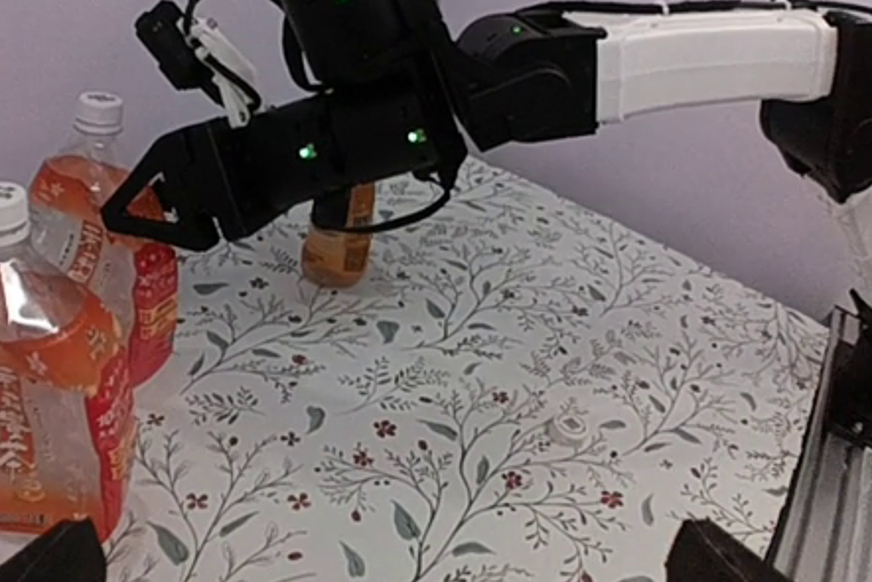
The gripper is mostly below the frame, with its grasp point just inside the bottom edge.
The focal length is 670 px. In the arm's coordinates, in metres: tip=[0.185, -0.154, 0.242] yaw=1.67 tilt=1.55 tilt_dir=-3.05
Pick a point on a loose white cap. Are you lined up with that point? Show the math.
Loose white cap: pixel (563, 435)
Going straight down, the gripper lands: below the image
Gap right in the image ≈ 0.178 m
Gap up in the image ≈ 0.290 m
Image right, in the arm's axes = (cos(yaw), sin(yaw)) = (cos(1.67), sin(1.67)) = (-0.099, 0.995)
Image up, in the arm's axes = (-sin(yaw), cos(yaw)) = (-0.995, -0.099)
Move = gap right · image right + gap up · image up = 0.178 · (-0.099, 0.995) + 0.290 · (-0.995, -0.099) = (-0.306, 0.148) m
Goal = tip + move = (0.185, -0.154) + (-0.306, 0.148) = (-0.121, -0.006) m
Length of the move = √((-0.306)² + 0.148²) = 0.340 m
Lined up (within 0.02 m)? 0.340 ≥ 0.02, so no
